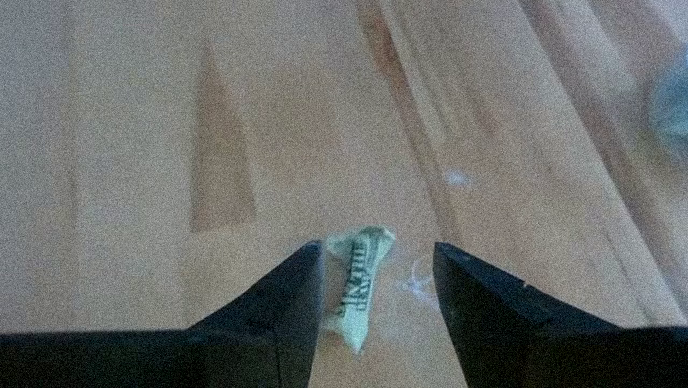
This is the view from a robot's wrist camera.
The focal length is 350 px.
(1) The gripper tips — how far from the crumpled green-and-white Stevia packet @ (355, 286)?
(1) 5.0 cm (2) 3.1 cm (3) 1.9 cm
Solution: (1)
